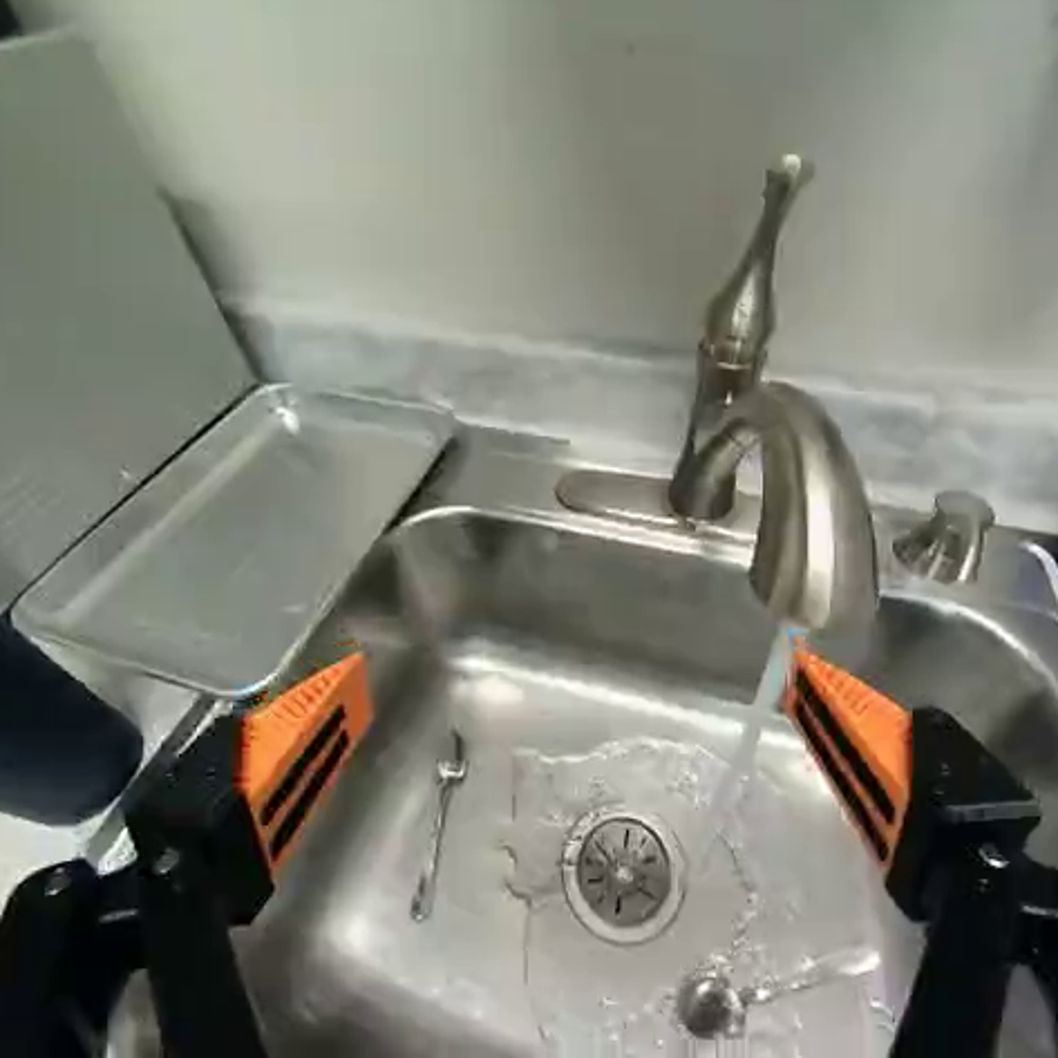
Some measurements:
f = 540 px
Seen from the camera, does the dark cup have to move closer or farther to get over to the metal tray located at 200,587? Answer in JSON.
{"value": "farther"}
Is the metal tray located at 200,587 wider than what fits between fingers that open to 500 mm? Answer in JSON.
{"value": false}
In which direction, left or right, would the metal tray located at 200,587 need to slide to be horizontally centred in this wrist-camera image? Answer in JSON.
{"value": "right"}
Centring the dark cup horizontally in the frame: does it need to travel right or left? Answer in JSON.
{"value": "right"}
